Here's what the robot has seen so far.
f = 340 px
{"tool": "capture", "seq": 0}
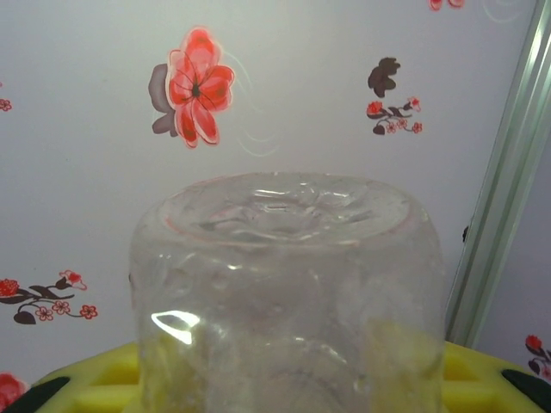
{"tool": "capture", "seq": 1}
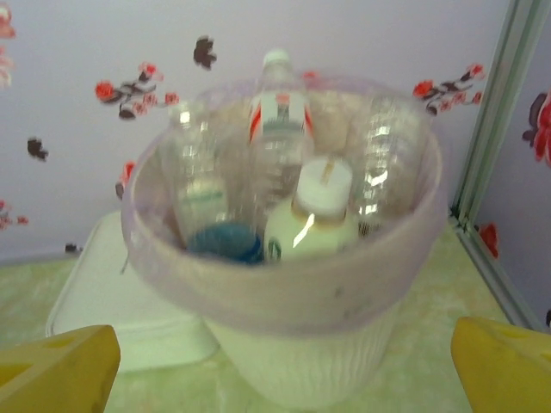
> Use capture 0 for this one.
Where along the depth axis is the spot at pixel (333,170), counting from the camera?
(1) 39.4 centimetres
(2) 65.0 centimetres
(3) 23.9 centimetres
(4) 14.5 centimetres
(1)
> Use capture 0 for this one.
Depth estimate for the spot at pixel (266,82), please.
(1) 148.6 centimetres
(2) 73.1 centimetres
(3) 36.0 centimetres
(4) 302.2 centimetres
(3)
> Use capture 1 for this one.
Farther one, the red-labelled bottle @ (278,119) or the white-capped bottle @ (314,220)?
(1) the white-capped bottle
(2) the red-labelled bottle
(2)
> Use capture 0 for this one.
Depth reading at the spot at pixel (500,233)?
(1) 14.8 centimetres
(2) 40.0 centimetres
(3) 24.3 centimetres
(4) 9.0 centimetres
(2)
